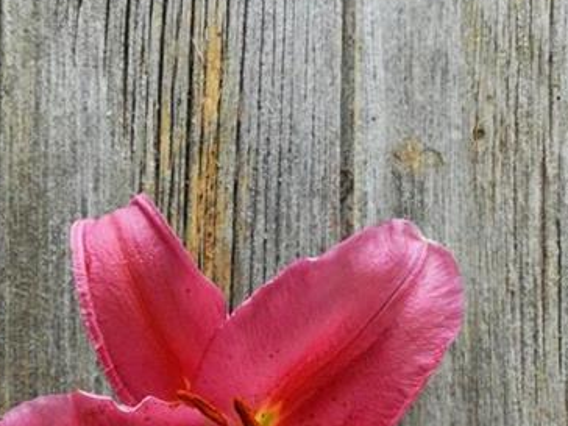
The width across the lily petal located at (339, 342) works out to 2.2 inches.
